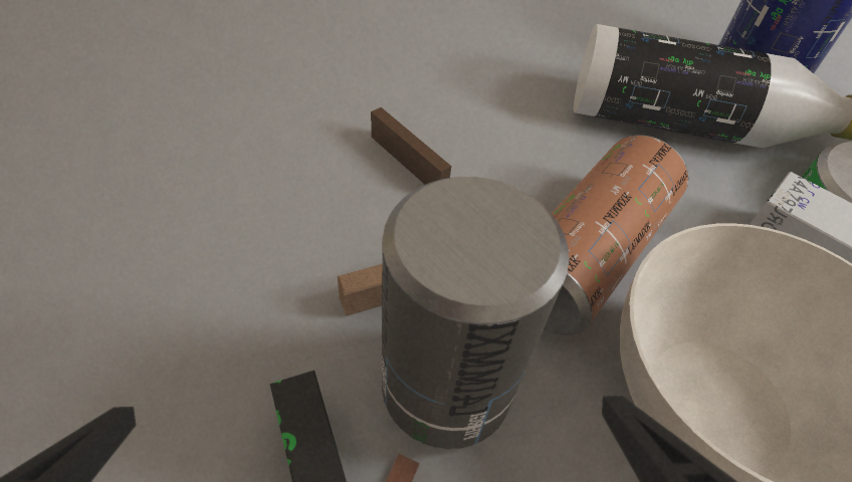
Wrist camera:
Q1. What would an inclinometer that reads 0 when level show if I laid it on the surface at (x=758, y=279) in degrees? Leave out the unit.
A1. 67

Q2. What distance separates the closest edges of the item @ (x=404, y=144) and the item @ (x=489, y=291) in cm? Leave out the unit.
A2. 10.1

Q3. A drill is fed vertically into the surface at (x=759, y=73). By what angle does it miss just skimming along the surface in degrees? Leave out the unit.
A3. 64

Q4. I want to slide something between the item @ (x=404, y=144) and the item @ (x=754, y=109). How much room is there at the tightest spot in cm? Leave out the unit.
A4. 11.7

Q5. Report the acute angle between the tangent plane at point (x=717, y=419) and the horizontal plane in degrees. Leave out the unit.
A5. 0

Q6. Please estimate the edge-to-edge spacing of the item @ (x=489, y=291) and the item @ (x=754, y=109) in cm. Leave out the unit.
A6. 19.9

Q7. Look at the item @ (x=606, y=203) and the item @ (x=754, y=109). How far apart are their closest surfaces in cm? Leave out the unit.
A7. 4.9

